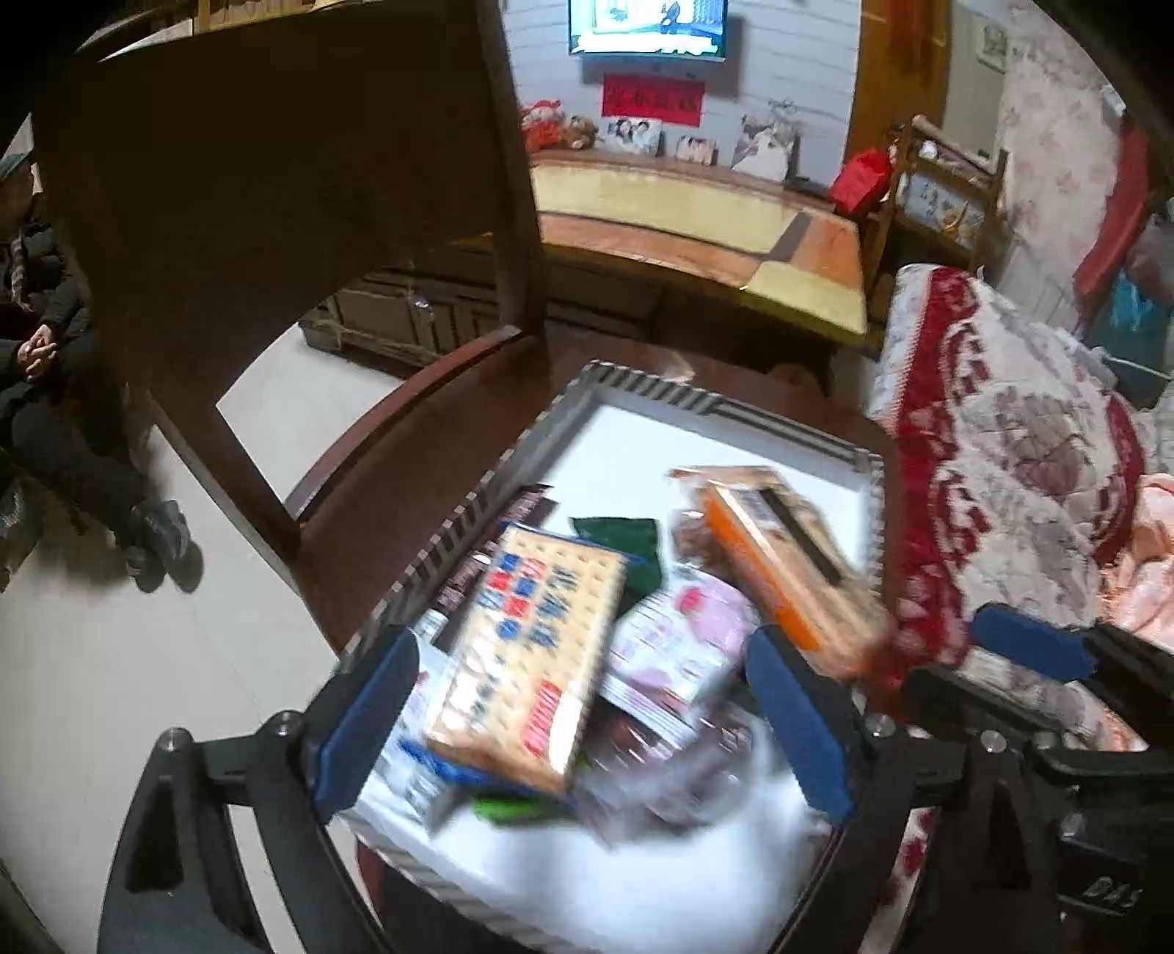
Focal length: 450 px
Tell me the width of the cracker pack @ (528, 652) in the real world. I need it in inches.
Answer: 2.3 in
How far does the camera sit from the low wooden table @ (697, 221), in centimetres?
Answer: 68.3 cm
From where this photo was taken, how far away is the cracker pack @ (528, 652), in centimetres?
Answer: 16.9 cm
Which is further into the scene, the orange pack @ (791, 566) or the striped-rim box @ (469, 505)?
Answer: The striped-rim box
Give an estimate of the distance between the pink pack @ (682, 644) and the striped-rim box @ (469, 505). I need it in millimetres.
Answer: 136 mm
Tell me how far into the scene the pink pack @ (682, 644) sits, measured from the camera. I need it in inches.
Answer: 6.7 in
